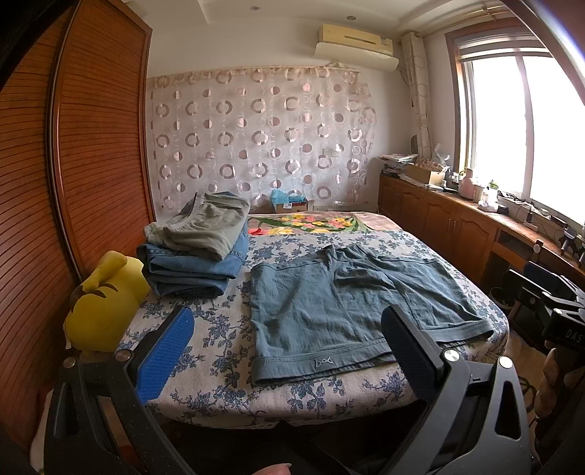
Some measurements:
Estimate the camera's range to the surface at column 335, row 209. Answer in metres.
2.28 m
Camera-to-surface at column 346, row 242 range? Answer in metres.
0.58 m
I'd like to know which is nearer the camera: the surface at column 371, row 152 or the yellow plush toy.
the yellow plush toy
